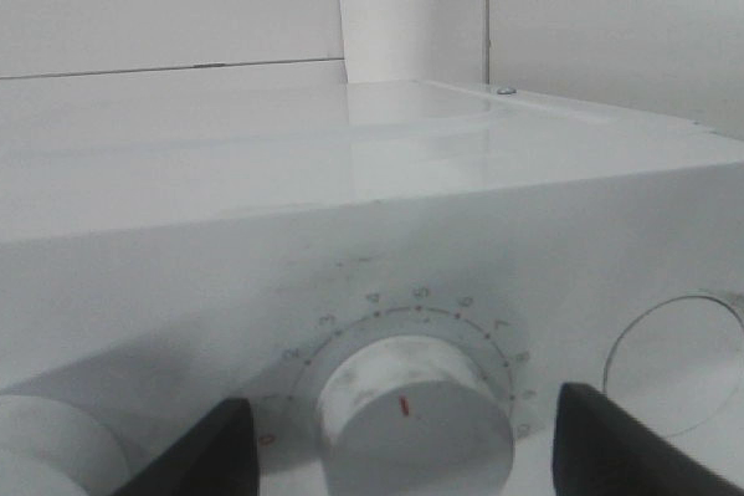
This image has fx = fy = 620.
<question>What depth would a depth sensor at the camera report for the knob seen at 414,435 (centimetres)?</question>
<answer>10</answer>
